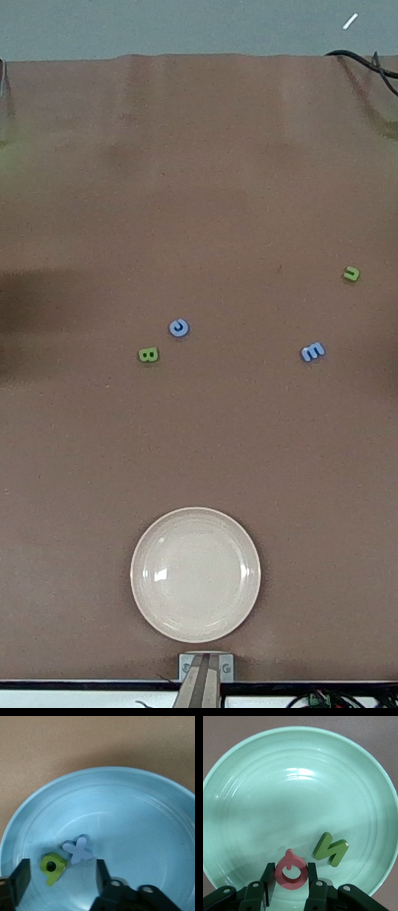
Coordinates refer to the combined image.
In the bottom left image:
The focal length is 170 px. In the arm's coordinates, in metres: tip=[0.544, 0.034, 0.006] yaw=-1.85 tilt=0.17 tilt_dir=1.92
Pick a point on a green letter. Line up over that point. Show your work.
Green letter: pixel (52, 866)
Where the gripper would land: (62, 872)
Error right in the image: about -0.011 m
Error up in the image: about 0.002 m
Image right, in the arm's axes = (cos(yaw), sin(yaw)) = (cos(-1.85), sin(-1.85)) = (-0.276, -0.961)
Image up, in the arm's axes = (-sin(yaw), cos(yaw)) = (0.961, -0.276)
Move = error right * image right + error up * image up = -0.011 * (-0.276, -0.961) + 0.002 * (0.961, -0.276) = (0.005, 0.010) m
Goal = tip + move = (0.544, 0.034) + (0.005, 0.010) = (0.549, 0.044) m
Length of the move = sqrt(0.005^2 + 0.010^2) = 0.011 m
Lined up before moving (within 0.02 m)? 0.011 < 0.02, so yes
